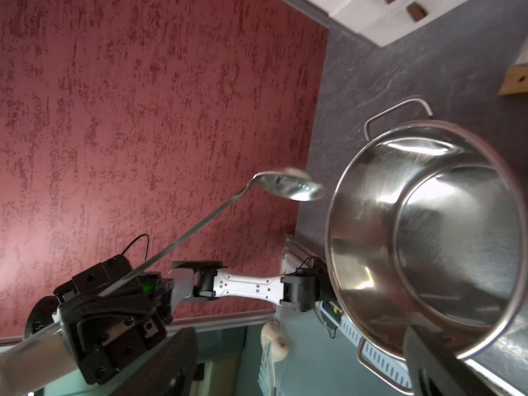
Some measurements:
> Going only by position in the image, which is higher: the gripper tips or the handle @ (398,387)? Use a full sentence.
The gripper tips are higher in the image.
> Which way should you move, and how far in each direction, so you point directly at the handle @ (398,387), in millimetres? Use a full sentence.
The sideways and vertical offset from the gripper's axis to the handle @ (398,387) is 110 mm right and 192 mm down.
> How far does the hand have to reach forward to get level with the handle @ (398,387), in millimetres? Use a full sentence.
The approach-axis offset between the TCP and the handle @ (398,387) is 88 mm.
